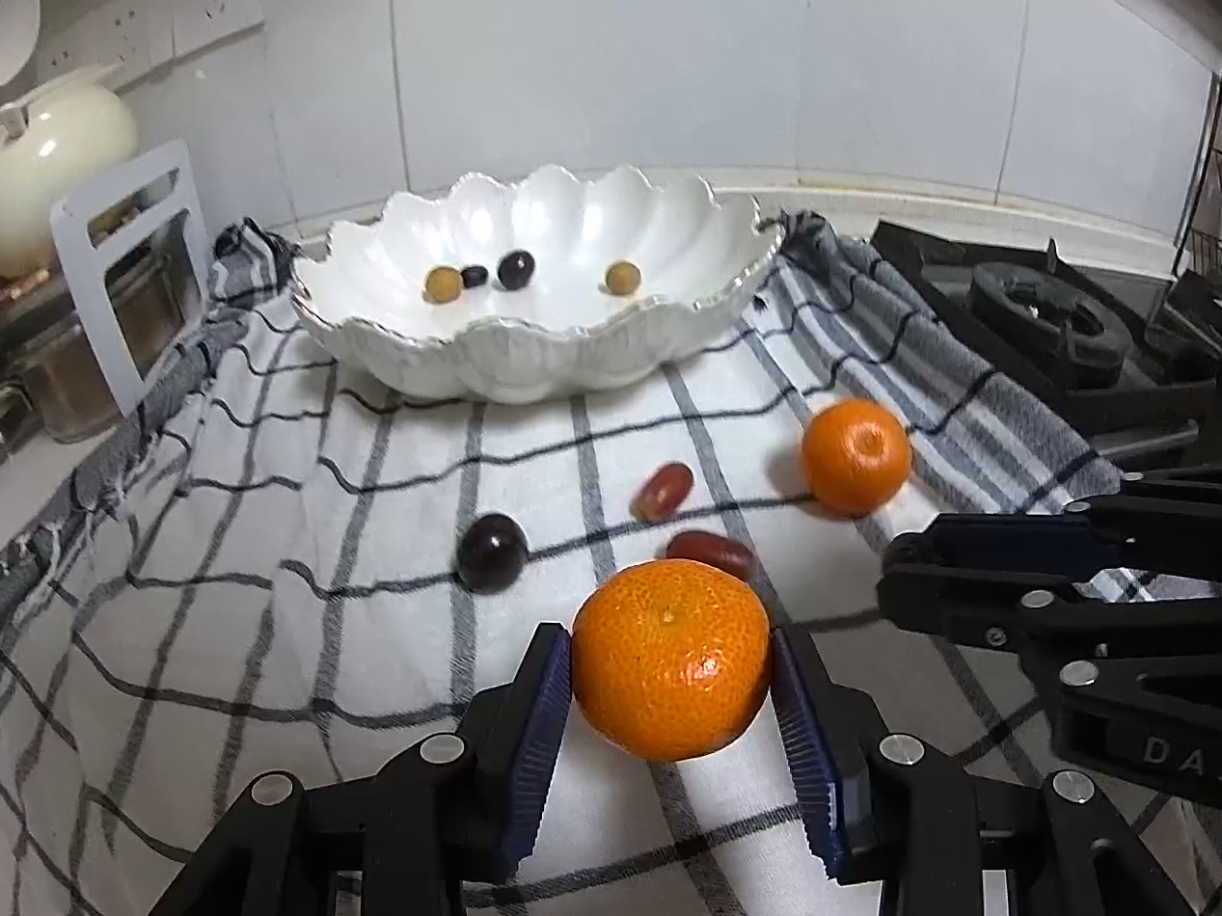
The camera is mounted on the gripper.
Could you estimate how far the cloth at (234, 599) is from the camera, in cm? -> 19.5 centimetres
I need the width of the dark round fruit at (492, 552). Use cm. -> 2.4 centimetres
